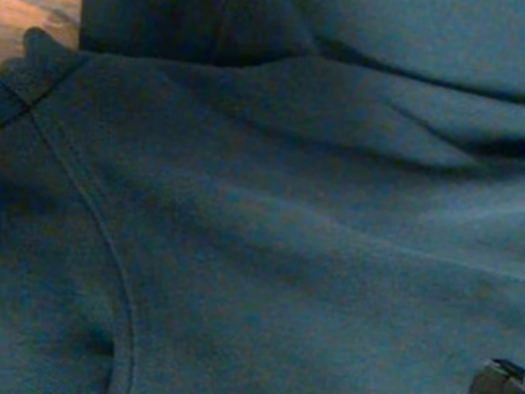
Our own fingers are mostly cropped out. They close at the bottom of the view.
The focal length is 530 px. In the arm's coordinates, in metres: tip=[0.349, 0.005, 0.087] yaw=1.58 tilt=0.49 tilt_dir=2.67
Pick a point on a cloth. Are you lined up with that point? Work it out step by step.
Cloth: at (358, 177)
Where the gripper would land: (156, 288)
Error right in the picture ≈ 0.077 m
Error up in the picture ≈ 0.041 m
Picture right, in the arm's axes = (cos(yaw), sin(yaw)) = (cos(1.58), sin(1.58)) = (-0.009, 1.000)
Picture up, in the arm's axes = (-sin(yaw), cos(yaw)) = (-1.000, -0.009)
Move = error right × picture right + error up × picture up = 0.077 × (-0.009, 1.000) + 0.041 × (-1.000, -0.009) = (-0.042, 0.077) m
Goal = tip + move = (0.349, 0.005) + (-0.042, 0.077) = (0.307, 0.082) m
Length of the move = √((-0.042)² + 0.077²) = 0.088 m
Lined up (within 0.02 m)? 0.088 ≥ 0.02, so no
